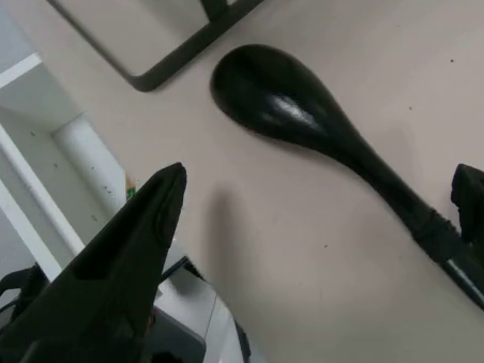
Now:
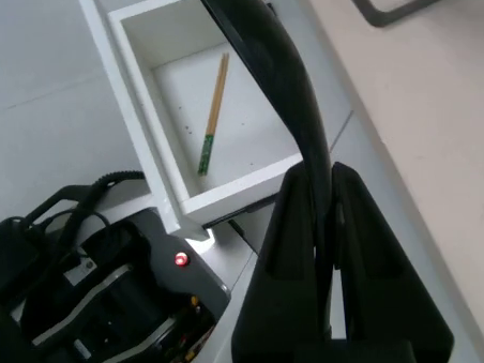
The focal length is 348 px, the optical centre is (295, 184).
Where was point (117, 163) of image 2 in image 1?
hidden
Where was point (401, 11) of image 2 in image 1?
[163, 68]
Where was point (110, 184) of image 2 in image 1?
hidden
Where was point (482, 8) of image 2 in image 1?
[283, 25]
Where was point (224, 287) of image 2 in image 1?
[197, 336]
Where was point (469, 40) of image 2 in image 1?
hidden
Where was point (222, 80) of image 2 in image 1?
hidden
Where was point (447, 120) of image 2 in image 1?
[258, 189]
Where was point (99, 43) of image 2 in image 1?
out of view
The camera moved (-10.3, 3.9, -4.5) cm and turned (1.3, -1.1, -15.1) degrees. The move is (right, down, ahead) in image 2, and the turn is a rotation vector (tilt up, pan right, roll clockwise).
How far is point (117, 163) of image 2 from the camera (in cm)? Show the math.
Match in image 1: hidden, so can't triangulate
Estimated depth ≈ 97.6 cm
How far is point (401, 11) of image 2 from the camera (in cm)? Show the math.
Match in image 1: (163, 68)
Lens distortion: small
With the camera's turn undone = (163, 68) rotated by (-1.3, 1.1, 15.1) degrees = (205, 48)
Shift in x = 205 − 401 = -196 px
Pixels from centre = 205 − 295 = -90 px
Depth = (focal length × move right − pixels from centre × move ahead) / shift = (348 × (-10.3) − (-90) × (-4.5)) / (-196) = (-3584.4 − 405) / (-196) = -3989.4 / (-196) = 20.4 cm
